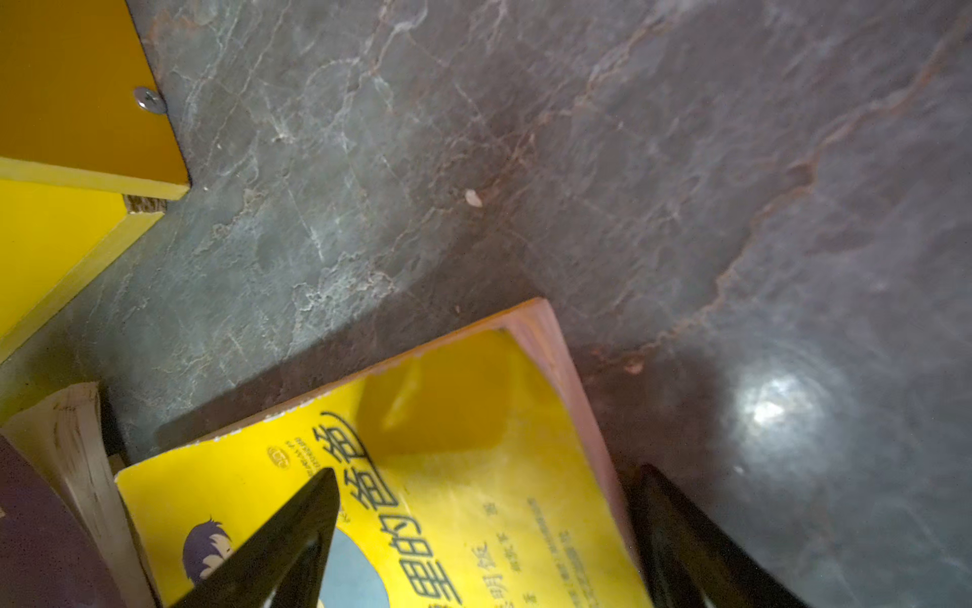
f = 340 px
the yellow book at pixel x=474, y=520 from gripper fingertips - 0.8 cm
